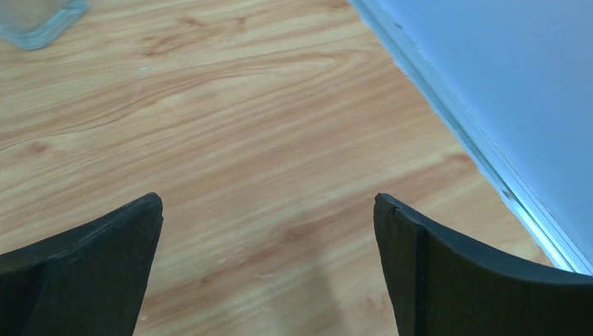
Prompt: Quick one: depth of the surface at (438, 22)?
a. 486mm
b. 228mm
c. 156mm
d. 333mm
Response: d. 333mm

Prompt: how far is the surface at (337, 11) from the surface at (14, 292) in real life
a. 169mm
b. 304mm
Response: b. 304mm

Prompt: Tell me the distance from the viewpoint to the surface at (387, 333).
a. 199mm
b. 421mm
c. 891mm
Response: a. 199mm

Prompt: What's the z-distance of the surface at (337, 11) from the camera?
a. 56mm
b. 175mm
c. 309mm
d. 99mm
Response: c. 309mm

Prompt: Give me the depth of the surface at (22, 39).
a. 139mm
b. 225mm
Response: b. 225mm

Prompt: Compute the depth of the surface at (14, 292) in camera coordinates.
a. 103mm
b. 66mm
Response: b. 66mm

